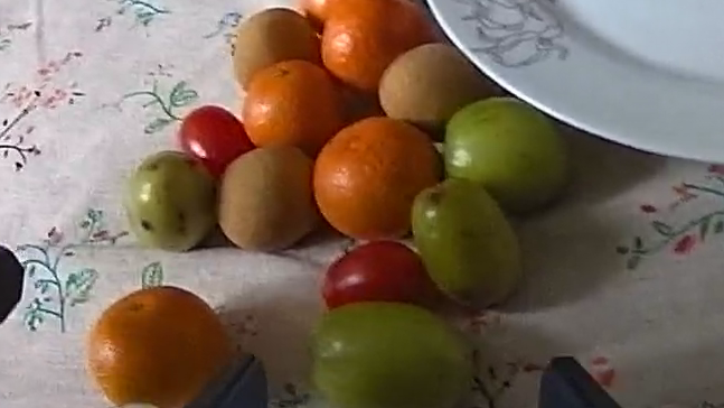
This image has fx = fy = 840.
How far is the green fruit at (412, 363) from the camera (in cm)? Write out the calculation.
True size ≈ 3.5 cm
Opposite edges: (312, 363), (469, 363)
Size in the image = 469 - 312 = 157 px
Distance from the camera = focal length · true size / size in the image = 840 · 3.5 / 157 = 18.7 cm
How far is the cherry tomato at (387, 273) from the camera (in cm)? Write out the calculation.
True size ≈ 2.5 cm
Opposite edges: (325, 276), (427, 272)
Size in the image = √((427 - 325)² + (276 - 272)²) = 102 px
Distance from the camera = focal length · true size / size in the image = 840 · 2.5 / 102 = 20.6 cm
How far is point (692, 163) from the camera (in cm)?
20.6
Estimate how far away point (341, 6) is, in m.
0.243
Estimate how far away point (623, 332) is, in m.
0.188
